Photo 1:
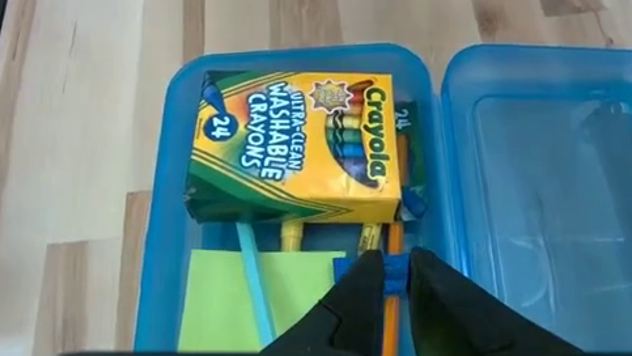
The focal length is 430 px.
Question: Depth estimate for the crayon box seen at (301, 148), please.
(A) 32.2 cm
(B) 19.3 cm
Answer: (B)

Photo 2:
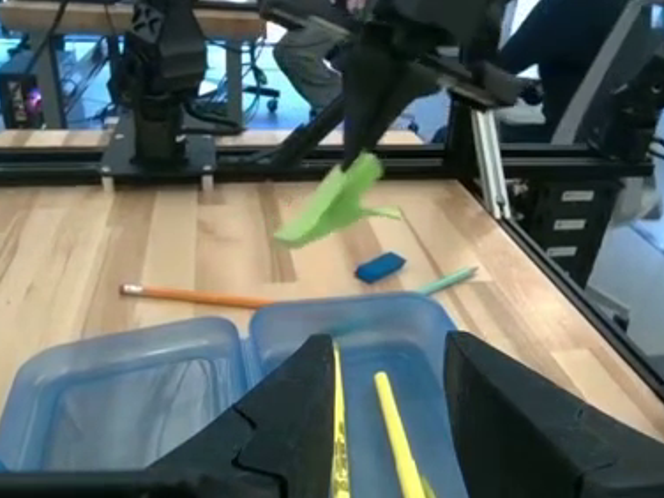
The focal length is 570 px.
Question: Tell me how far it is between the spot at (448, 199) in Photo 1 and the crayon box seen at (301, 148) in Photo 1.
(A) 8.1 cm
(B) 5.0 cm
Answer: (A)

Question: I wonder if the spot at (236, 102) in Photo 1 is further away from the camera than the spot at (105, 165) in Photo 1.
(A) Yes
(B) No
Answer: (B)

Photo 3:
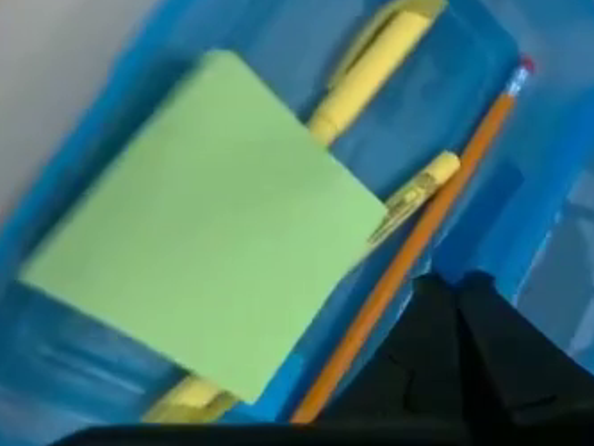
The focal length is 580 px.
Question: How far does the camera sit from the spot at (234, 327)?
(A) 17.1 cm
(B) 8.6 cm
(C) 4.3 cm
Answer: (A)

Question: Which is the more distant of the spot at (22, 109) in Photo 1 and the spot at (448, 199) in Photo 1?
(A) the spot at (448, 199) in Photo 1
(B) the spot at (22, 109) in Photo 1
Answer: (B)

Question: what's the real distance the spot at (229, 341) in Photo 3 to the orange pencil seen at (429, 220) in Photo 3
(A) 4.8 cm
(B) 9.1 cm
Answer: (B)

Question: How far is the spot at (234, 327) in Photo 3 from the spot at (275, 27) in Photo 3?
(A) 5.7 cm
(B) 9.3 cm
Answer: (B)

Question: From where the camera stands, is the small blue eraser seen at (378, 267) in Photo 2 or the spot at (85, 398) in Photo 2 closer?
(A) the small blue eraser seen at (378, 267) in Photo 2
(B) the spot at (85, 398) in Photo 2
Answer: (B)

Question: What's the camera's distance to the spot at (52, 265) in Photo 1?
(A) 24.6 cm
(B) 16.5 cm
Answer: (A)

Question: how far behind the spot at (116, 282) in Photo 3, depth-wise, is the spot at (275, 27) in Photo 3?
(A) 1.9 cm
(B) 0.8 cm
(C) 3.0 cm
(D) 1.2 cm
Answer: (C)

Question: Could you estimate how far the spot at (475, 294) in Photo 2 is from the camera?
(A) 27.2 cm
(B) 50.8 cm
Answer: (B)

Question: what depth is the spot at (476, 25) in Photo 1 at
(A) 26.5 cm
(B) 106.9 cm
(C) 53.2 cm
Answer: (A)

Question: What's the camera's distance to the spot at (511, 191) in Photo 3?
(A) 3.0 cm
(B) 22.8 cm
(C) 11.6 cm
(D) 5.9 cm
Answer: (B)

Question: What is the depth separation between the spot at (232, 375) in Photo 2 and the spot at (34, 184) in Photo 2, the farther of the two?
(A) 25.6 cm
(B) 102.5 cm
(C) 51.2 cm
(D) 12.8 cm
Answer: (A)

